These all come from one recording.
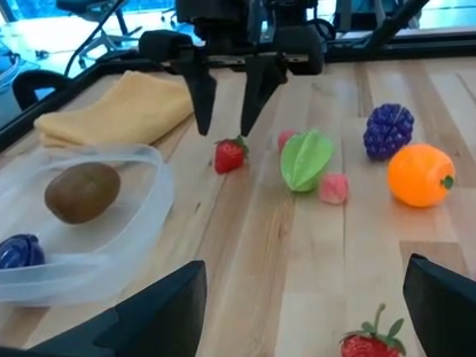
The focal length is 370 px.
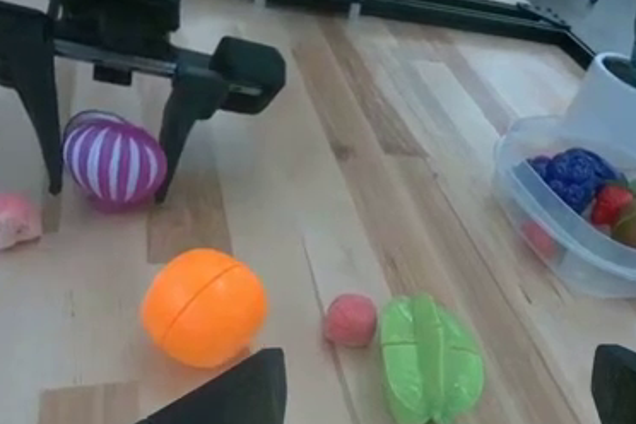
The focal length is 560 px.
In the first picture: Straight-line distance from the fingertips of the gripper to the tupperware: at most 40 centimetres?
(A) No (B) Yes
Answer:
B
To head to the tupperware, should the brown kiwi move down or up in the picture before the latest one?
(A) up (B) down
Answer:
B
